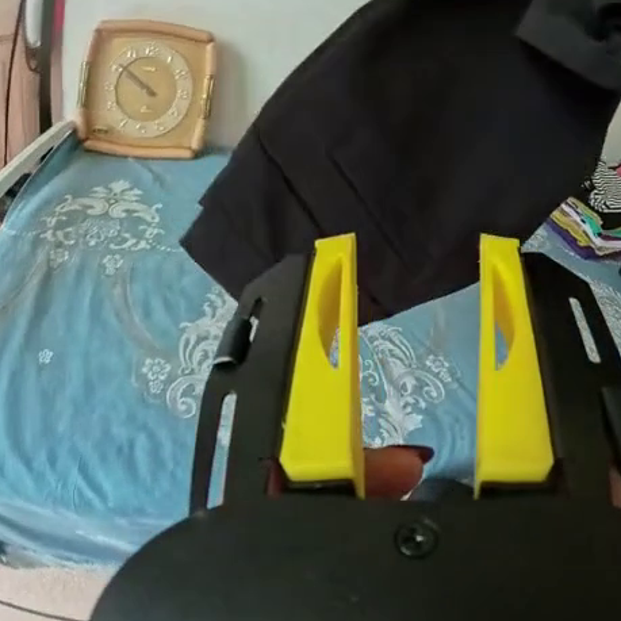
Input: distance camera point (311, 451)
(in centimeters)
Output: 7.1 cm.
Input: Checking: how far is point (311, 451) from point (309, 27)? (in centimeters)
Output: 107.4 cm.
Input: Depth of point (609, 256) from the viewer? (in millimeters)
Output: 895 mm.
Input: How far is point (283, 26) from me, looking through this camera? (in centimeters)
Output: 82.6 cm.
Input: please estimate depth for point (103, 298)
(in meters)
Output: 0.566 m.
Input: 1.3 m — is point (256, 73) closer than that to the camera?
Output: Yes.
